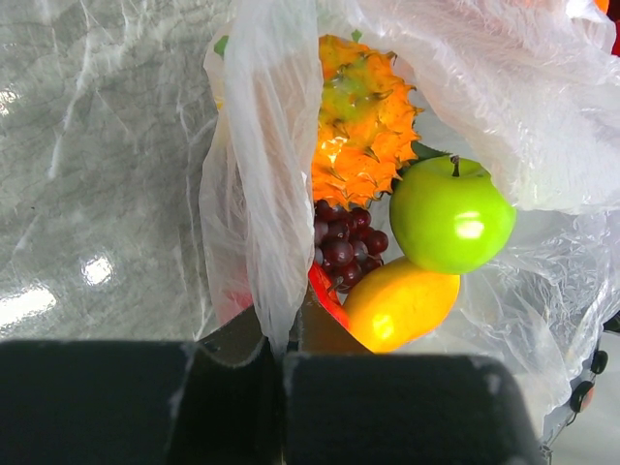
To get the green apple out of the picture by the longest sideways route, do I slide it right or left?
A) left B) right
Answer:
A
During a left-to-right gripper sweep in the camera's view, is the green apple reached before or after the gripper's present spot?
A) before B) after
Answer:
B
